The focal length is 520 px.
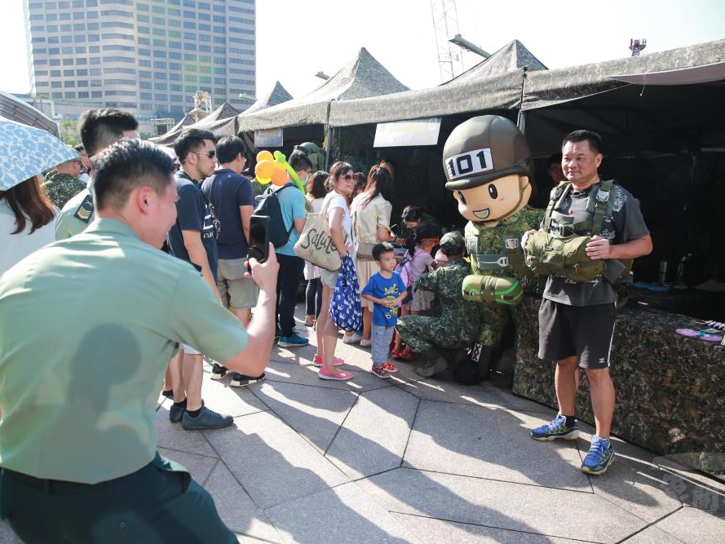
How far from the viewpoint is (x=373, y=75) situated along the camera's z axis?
8384 millimetres

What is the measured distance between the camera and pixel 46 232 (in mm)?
2901

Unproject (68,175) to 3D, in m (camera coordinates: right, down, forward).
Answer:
(-3.08, -1.01, 5.38)

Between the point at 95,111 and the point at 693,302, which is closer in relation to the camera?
the point at 95,111

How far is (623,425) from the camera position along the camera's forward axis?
353 centimetres

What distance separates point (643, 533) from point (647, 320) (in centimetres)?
137

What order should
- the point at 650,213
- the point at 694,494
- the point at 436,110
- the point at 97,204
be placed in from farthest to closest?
the point at 650,213, the point at 436,110, the point at 694,494, the point at 97,204

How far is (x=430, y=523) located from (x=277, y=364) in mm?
2598

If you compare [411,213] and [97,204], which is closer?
[97,204]

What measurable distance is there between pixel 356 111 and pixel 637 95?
3.05 meters

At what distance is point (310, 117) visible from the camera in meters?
7.21

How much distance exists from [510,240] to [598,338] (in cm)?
114

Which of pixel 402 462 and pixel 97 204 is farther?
pixel 402 462

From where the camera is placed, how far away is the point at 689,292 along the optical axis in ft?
16.1

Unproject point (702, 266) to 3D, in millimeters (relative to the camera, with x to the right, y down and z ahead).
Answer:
(3868, -65, 5899)

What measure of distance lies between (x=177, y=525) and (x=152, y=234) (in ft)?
2.60

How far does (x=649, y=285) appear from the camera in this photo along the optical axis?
509cm

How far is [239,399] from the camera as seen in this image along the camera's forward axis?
4165mm

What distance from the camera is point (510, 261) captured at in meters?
3.86

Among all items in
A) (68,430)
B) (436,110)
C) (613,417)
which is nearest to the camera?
(68,430)

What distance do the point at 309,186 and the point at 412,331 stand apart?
2.04 meters

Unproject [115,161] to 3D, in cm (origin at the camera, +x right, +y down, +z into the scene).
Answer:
(-69, -31, 144)

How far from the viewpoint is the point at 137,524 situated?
1.28 m
